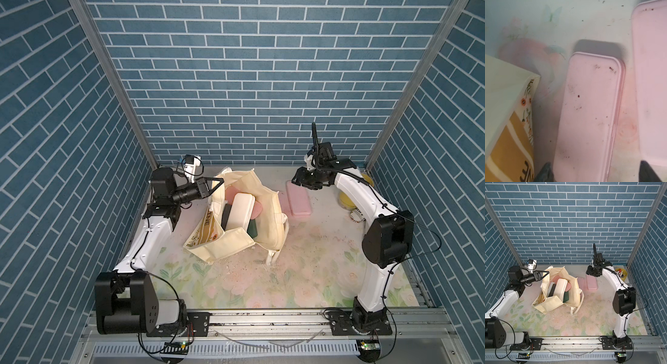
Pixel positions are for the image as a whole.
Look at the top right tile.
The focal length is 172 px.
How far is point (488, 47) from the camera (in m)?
0.408
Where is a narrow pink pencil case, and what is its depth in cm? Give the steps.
Position in the image: (590, 119)
Edges: (559, 121), (615, 130)
Size in the image = sqrt((615 - 559)**2 + (130 - 121)**2) = 57 px
Physical size ~ 9.0 cm
Depth = focal length * physical size / size in the image = 172 * 9.0 / 57 = 27.2 cm
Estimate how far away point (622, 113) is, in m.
0.271
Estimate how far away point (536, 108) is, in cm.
34.0
